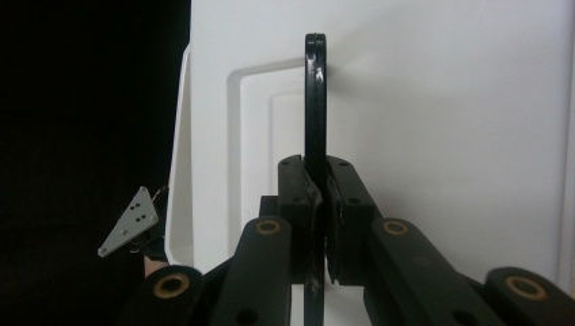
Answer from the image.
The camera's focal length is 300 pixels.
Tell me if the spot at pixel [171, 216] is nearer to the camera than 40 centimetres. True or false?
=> true
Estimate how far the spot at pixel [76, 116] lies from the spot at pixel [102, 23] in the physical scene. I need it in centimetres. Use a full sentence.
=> The straight-line distance between the spot at pixel [102, 23] and the spot at pixel [76, 116] is 32.2 centimetres.
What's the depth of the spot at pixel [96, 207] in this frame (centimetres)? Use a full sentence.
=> From the viewpoint of this photo, the spot at pixel [96, 207] is 106.3 centimetres away.
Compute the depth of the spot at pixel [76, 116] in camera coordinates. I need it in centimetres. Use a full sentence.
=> The camera is separated from the spot at pixel [76, 116] by 98.2 centimetres.
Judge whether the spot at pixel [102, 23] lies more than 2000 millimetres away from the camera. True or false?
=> false
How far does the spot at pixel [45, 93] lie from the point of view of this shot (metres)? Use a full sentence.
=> The range from the camera to the spot at pixel [45, 93] is 0.913 metres.
